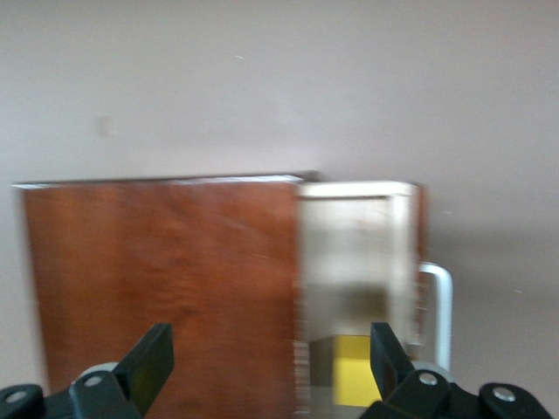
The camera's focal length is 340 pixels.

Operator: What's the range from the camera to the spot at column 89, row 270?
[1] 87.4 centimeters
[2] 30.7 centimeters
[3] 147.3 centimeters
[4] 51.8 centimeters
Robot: 2
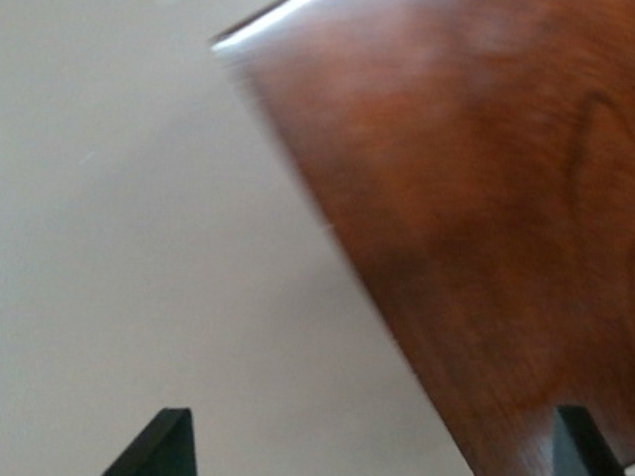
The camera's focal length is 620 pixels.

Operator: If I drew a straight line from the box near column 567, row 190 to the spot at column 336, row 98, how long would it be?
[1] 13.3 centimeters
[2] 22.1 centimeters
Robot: 1
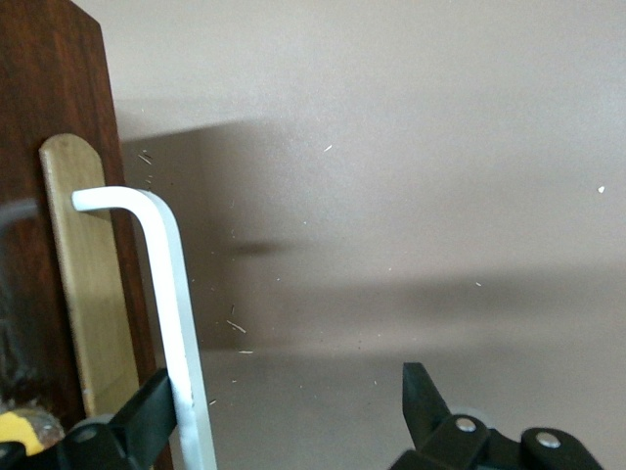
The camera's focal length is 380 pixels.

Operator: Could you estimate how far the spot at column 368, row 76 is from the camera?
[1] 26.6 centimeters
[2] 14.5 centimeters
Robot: 1
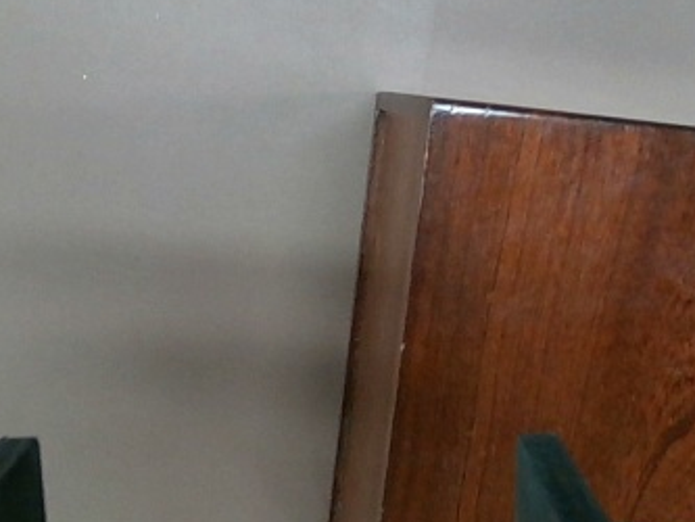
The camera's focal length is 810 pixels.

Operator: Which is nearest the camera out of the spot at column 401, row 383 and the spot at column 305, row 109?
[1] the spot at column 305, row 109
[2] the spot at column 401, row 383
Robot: 2
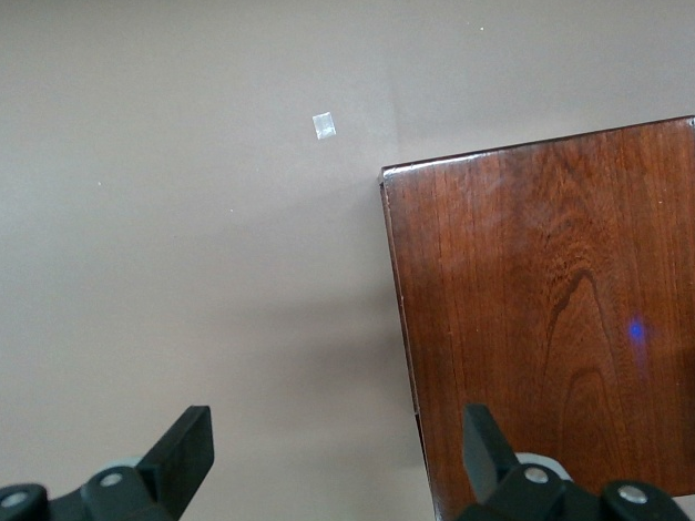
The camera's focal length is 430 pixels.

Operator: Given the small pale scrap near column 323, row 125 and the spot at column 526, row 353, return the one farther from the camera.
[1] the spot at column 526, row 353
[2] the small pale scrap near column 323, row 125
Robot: 2
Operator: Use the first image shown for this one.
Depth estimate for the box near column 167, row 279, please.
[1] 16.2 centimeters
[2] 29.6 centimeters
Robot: 2
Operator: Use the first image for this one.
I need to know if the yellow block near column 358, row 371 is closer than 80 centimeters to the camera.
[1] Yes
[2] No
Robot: 1
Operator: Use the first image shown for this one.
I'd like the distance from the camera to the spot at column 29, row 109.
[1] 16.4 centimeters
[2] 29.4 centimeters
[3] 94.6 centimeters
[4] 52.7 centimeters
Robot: 4
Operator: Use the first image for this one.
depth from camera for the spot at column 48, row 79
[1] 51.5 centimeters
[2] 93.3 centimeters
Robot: 1
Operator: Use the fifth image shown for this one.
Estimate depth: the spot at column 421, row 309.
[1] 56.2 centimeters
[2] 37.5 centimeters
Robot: 2
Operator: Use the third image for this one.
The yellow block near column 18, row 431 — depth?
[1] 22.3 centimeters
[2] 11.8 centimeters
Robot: 2
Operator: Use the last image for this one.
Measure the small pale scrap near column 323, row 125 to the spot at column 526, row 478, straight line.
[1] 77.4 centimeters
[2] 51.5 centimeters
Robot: 2
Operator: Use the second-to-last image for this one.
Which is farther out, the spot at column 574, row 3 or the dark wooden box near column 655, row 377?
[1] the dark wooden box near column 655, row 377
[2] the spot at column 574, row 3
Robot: 2
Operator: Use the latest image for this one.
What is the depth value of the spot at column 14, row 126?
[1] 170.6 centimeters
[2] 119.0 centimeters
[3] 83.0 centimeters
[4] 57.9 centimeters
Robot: 4
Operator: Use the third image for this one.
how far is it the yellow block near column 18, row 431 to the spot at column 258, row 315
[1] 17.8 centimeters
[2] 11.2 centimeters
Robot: 1
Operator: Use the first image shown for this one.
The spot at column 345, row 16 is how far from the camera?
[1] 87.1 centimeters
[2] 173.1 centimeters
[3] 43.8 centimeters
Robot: 3
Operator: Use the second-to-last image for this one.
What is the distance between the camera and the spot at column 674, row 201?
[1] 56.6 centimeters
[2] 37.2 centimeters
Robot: 2
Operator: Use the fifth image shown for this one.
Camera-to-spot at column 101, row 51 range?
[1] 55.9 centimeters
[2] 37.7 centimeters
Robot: 1
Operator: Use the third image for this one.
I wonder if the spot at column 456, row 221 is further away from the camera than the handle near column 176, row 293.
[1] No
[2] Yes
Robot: 2
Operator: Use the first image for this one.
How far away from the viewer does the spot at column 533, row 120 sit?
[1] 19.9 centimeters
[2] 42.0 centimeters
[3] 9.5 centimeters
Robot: 2
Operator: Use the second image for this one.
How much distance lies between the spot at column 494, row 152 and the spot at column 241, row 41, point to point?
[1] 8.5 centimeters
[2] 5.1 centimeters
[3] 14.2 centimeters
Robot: 3
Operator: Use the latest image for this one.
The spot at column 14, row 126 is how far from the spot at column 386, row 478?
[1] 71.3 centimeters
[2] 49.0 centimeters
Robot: 1
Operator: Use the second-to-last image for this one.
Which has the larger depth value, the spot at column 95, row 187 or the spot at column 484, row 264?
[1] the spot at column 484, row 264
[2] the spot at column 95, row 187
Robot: 2
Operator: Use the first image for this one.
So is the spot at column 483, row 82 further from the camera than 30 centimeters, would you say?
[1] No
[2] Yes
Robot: 2
